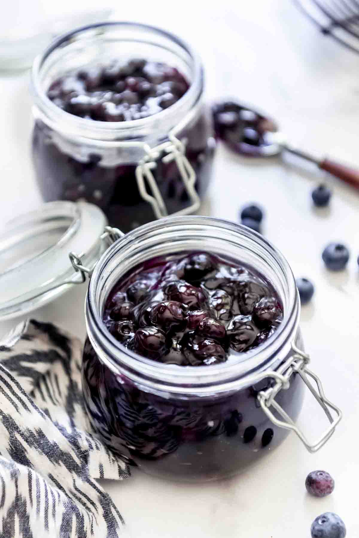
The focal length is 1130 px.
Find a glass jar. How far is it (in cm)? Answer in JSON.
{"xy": [199, 395], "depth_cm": 51.4}
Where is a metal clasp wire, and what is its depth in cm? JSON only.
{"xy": [318, 395], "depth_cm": 54.2}
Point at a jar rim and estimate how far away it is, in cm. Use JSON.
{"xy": [180, 372], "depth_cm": 50.2}
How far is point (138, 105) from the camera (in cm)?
64.7
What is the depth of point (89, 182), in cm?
64.5
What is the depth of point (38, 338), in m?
0.609
